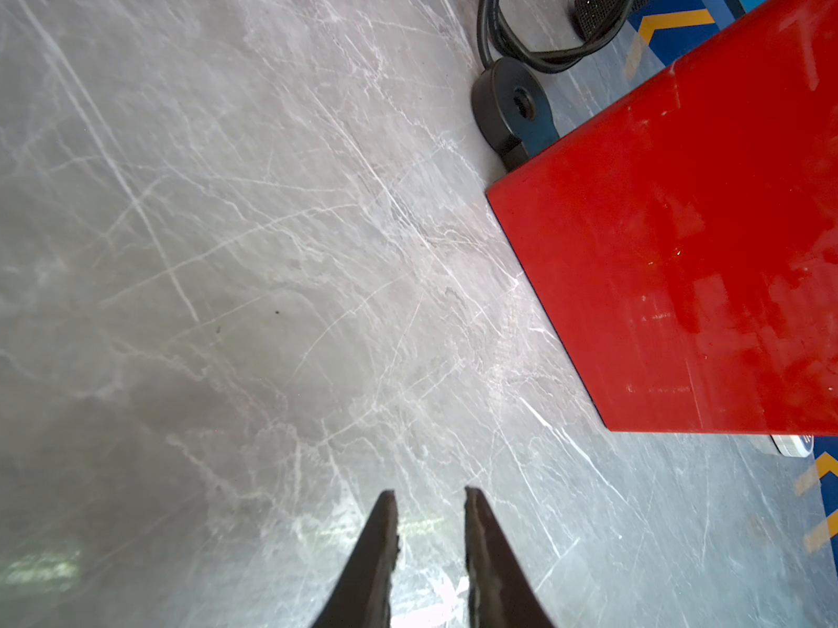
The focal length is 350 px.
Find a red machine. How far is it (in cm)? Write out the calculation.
Pixel: (725, 230)
Opposite edges: (717, 35), (717, 432)
Apparent span = 432 - 35 = 397 px
Real span ≈ 18.2 cm
Depth = focal length · real span / apparent span = 350 · 18.2 / 397 = 16.0 cm
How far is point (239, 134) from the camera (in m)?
0.142
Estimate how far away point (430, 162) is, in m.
0.198
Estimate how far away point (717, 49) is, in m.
0.132
